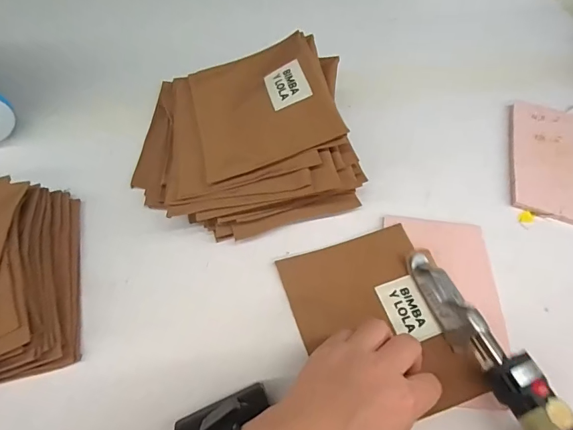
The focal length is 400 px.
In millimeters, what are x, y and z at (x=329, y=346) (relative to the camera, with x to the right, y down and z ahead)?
(32, 97, 295)

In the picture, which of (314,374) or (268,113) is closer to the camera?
(314,374)

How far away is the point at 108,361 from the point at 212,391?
92 millimetres

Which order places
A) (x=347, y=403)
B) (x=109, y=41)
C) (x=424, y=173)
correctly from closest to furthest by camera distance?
(x=347, y=403) → (x=424, y=173) → (x=109, y=41)

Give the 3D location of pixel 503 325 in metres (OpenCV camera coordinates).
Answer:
(0.198, 0.101, 0.366)

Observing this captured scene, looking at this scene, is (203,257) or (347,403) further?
(203,257)

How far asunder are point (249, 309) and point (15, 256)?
20.3 centimetres

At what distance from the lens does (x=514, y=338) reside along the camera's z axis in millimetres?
363

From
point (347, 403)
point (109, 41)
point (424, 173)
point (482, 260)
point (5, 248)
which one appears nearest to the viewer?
point (347, 403)

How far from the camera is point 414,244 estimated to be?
1.336 ft

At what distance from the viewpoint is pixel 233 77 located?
0.449 meters

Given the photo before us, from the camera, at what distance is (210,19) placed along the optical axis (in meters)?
1.518

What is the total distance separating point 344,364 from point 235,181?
0.188 m

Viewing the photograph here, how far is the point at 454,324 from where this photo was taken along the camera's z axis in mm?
357

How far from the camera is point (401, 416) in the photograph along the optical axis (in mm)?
253

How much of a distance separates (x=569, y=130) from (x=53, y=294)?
61.1 centimetres

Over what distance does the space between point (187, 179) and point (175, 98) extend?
0.436 feet

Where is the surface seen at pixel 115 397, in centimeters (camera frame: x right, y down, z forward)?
(-13.9, 14.8, 32.8)

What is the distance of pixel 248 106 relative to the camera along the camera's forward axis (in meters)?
0.419

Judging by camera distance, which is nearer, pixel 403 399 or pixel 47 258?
pixel 403 399

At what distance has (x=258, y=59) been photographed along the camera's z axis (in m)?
0.456

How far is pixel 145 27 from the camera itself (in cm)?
145.3

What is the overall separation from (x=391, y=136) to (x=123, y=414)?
0.407 metres
